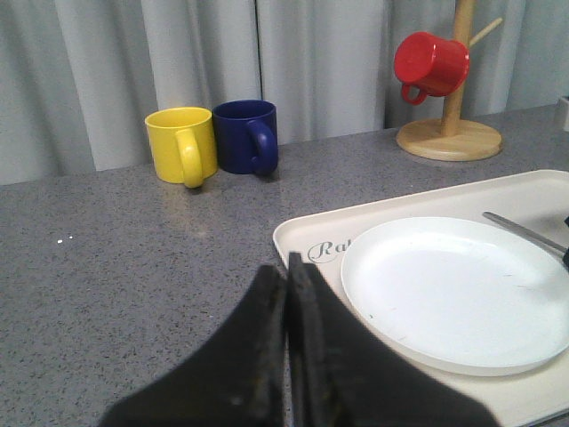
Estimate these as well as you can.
how far away is the point at <434, 318> from the camera in this shot
A rough figure will do. Reply in plain English.
About 345 millimetres.

Tell me the distance between the camera and the point at <136, 257>. A rough figure will do. Reply in plain English.
Roughly 445 millimetres.

In three-dimensional space, how far apart are the point at <506, 45> and the point at <136, 257>? A rough figure will do. Reply in plain English.
Around 651 millimetres, point to point.

I want to know how far the point at <2, 343> is from the camera. A rough figure will do. Reply in plain English.
Depth: 351 millimetres.

Give me the range from the camera to the point at <164, 64>. A rough figure will do. Reply in plain English.
Close to 597 millimetres.

Can you tell if the point at <506, 359> is more than 400 millimetres away from the camera?
no

